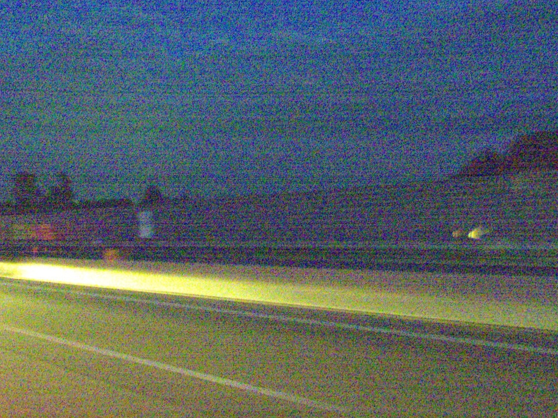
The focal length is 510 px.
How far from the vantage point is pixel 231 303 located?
452 inches

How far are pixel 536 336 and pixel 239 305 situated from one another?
5.87m

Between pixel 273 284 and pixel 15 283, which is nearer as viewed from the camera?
pixel 273 284

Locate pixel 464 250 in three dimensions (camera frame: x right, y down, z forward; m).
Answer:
(9.75, 2.16, 27.58)

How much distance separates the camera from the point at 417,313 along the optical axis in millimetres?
8886

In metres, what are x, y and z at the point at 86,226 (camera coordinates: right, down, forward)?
(-19.94, 1.73, 51.36)

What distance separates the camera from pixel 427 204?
2911 centimetres

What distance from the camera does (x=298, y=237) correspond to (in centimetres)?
3455

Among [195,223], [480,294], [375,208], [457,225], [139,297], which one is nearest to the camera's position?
[480,294]

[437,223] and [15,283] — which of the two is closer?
[15,283]

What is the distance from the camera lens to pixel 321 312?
9960 mm

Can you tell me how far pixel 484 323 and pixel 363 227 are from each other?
23.4 metres

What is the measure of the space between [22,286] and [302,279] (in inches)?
433

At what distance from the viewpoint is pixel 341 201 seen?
3252 centimetres

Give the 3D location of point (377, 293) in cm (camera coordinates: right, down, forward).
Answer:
(180, 152, 949)

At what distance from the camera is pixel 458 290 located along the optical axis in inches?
340

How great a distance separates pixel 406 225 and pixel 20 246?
50.3 metres

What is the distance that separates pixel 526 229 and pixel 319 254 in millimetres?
11385

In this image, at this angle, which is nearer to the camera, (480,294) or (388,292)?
(480,294)

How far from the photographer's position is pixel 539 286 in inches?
312

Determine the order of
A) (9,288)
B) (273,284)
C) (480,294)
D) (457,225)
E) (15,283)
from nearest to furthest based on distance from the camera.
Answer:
1. (480,294)
2. (273,284)
3. (9,288)
4. (15,283)
5. (457,225)

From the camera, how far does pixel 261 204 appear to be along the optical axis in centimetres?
3652

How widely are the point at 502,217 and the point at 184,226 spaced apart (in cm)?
2437
